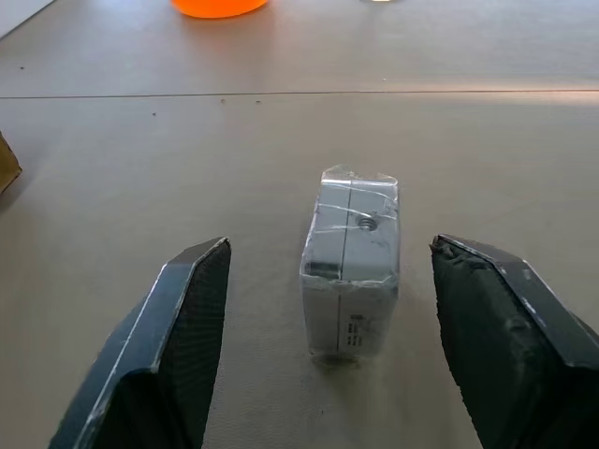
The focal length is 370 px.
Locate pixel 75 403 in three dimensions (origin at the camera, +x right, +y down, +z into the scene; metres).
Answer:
(-0.033, 0.027, 0.055)

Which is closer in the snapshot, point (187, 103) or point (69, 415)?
point (69, 415)

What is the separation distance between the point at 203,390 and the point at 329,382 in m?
0.04

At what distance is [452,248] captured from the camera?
92mm

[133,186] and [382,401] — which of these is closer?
[382,401]

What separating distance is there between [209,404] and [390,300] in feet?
0.15

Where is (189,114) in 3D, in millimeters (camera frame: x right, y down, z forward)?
(-58, -60, 204)

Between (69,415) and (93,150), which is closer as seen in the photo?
(69,415)

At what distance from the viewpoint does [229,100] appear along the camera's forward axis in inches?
8.34

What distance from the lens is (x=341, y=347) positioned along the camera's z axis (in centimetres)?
10.5

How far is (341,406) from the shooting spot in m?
0.10

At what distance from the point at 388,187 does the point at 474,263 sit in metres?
0.04

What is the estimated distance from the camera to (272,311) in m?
0.12

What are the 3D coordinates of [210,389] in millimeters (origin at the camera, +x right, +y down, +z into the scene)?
(-18, 35, 77)

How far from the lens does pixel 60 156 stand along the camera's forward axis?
0.18 meters

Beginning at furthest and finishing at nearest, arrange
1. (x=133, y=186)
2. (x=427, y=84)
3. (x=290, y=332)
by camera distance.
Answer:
(x=427, y=84), (x=133, y=186), (x=290, y=332)

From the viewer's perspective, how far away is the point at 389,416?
0.317 feet

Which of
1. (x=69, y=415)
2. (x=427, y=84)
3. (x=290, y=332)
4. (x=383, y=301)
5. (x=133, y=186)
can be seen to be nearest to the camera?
(x=69, y=415)

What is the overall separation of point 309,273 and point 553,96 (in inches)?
7.58

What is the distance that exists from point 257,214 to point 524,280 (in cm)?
9.9

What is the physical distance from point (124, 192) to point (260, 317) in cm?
9.0

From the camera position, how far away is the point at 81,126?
20.1cm

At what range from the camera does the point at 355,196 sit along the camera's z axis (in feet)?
0.37
